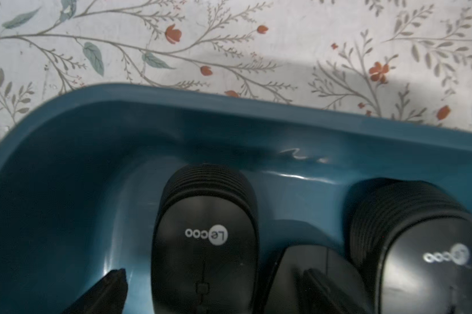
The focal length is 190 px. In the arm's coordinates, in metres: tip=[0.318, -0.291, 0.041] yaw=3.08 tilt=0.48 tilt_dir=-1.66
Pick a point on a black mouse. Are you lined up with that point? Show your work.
Black mouse: pixel (204, 252)
Going straight down, the gripper lands at: (211, 277)
Offset right in the image ≈ -0.004 m
Offset up in the image ≈ 0.012 m
Image right, in the arm's axes = (cos(yaw), sin(yaw)) = (cos(3.08), sin(3.08)) = (-0.998, 0.062)
Image up, in the arm's axes = (-sin(yaw), cos(yaw)) = (-0.062, -0.998)
Move = offset right * image right + offset up * image up = -0.004 * (-0.998, 0.062) + 0.012 * (-0.062, -0.998) = (0.003, -0.012) m
New position = tip + move = (0.318, -0.291) + (0.003, -0.012) = (0.321, -0.303) m
Distance to move = sqrt(0.003^2 + (-0.012)^2) = 0.012 m
Lined up (within 0.02 m)? 0.012 < 0.02, so yes
